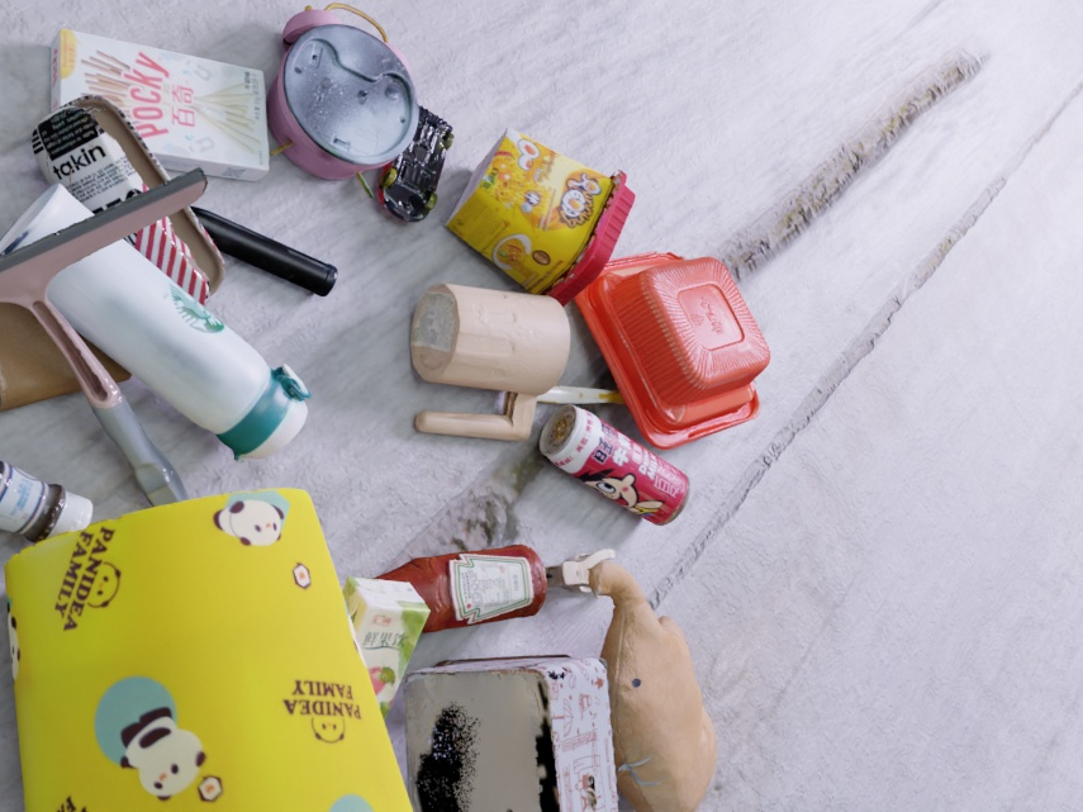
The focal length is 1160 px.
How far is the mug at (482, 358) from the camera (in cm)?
94.2
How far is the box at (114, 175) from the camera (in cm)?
80.6
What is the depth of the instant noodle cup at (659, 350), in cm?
105.7
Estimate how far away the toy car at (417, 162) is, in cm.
97.0
